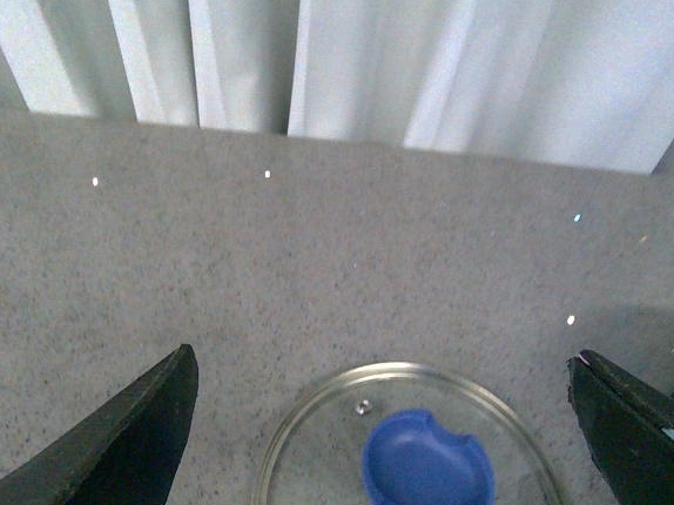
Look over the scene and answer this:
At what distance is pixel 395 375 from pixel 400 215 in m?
0.174

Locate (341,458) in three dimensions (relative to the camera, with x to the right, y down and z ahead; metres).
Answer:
(0.002, 0.116, 0.259)

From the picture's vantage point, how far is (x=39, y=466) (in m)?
0.064

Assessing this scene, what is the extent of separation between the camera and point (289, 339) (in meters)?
0.322

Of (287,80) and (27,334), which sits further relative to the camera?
(287,80)

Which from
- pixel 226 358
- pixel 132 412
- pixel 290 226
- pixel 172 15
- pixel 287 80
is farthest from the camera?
pixel 287 80

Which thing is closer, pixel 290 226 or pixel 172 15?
pixel 290 226

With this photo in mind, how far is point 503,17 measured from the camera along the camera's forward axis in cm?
42.5

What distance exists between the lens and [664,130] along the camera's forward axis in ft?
1.594

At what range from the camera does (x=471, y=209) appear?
0.448m

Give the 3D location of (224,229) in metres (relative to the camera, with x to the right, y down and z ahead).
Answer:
(-0.097, -0.020, 0.407)

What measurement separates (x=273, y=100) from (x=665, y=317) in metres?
0.419

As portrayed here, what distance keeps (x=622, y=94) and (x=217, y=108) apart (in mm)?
408

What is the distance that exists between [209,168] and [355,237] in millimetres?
173

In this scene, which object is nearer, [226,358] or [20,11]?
[226,358]

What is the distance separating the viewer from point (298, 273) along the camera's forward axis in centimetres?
37.2

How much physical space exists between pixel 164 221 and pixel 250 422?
21.2 cm

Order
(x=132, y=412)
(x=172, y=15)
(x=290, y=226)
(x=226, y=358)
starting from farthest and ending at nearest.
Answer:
(x=172, y=15), (x=290, y=226), (x=226, y=358), (x=132, y=412)

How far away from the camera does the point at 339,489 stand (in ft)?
0.811

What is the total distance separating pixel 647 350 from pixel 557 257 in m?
0.102

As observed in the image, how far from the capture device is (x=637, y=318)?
1.174ft

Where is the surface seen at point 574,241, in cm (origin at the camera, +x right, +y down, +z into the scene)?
(21.5, -1.0, 42.3)

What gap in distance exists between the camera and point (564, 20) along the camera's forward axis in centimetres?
44.9
